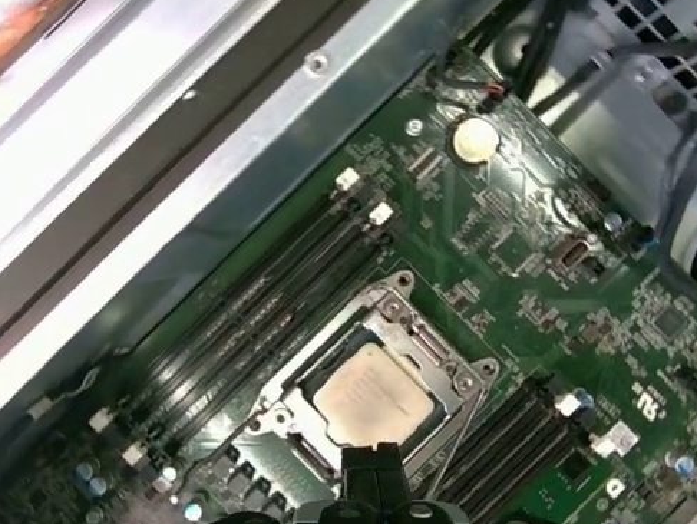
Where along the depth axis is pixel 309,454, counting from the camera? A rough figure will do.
26 cm
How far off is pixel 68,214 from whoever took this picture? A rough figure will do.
11 cm
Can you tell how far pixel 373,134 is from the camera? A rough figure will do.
26 cm
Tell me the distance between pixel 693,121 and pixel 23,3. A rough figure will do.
33 cm
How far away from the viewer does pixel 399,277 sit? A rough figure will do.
26 cm
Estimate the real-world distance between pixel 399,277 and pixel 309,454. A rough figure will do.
9 cm
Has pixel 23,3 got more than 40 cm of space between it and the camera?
no
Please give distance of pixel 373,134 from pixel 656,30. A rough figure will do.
13 cm
